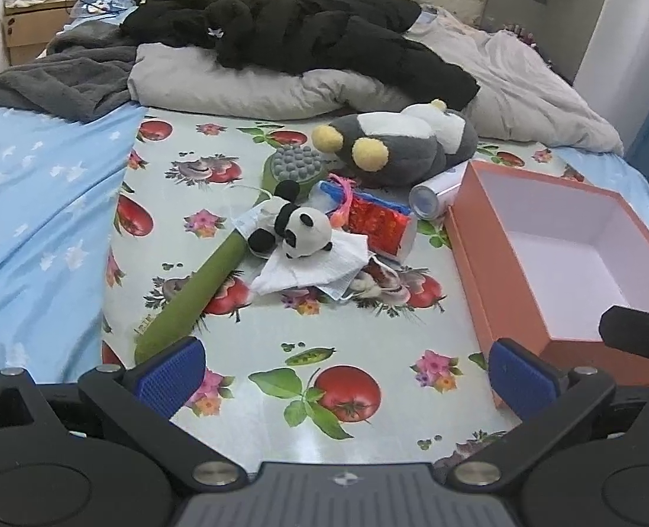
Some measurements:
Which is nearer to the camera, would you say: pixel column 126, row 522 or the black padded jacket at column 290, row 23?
pixel column 126, row 522
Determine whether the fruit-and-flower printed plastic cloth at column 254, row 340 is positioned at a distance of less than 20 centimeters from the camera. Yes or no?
no
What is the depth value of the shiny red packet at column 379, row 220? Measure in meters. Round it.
0.59 meters
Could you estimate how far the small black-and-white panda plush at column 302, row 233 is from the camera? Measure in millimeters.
509 millimeters
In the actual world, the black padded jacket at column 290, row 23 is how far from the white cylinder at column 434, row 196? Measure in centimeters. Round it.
52 centimeters
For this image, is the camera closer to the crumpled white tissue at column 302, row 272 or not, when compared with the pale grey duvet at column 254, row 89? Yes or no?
yes
